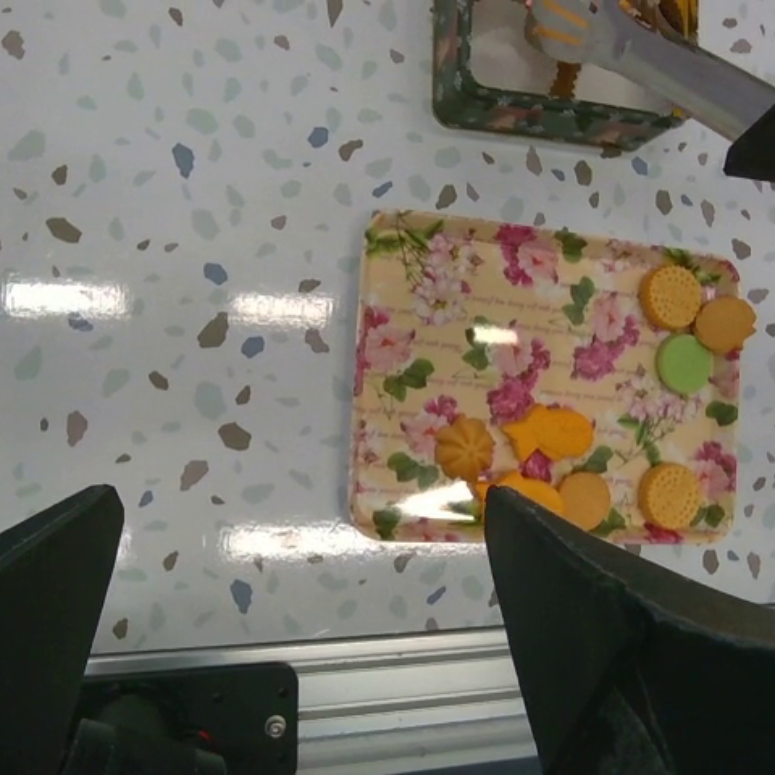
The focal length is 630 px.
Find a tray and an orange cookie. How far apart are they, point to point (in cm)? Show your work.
Tray: pixel (488, 322), depth ≈ 43.0 cm
Orange cookie: pixel (670, 291), depth ≈ 45.3 cm
Offset in the image plane ≈ 14.1 cm
Depth offset = 45.3 − 43.0 = 2.3 cm
Distance = √(offset in the image plane² + depth offset²) = √(14.1² + 2.3²) = 14.3 cm
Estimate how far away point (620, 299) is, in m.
0.456
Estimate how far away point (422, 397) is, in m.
0.418
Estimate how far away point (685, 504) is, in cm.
45.1
